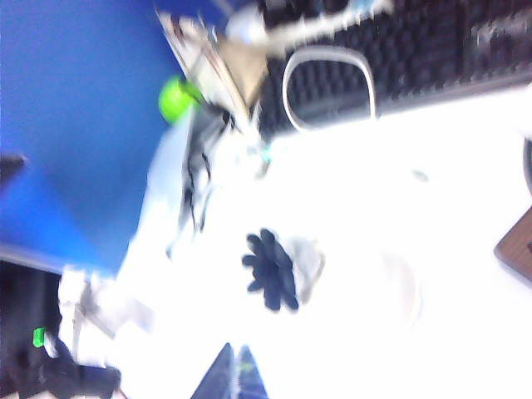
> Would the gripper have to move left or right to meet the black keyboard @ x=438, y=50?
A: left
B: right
B
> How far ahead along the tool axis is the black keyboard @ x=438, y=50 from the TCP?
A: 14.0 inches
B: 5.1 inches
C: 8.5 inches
A
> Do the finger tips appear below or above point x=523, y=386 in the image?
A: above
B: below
A
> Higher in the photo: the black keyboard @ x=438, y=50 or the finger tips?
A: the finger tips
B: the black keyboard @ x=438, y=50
B
